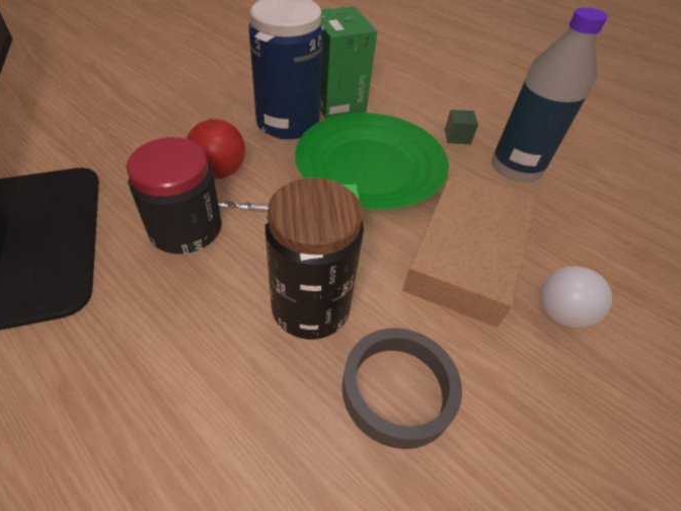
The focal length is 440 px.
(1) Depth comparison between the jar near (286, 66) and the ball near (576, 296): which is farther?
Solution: the jar
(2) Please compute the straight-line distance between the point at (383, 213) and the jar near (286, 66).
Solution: 20.8 centimeters
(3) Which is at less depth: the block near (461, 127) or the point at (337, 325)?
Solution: the point at (337, 325)
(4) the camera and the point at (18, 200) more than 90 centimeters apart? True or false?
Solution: false
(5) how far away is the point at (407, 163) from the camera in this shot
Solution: 57.8 centimeters
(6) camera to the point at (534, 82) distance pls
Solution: 49.5 centimeters
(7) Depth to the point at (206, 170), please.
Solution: 41.6 centimeters
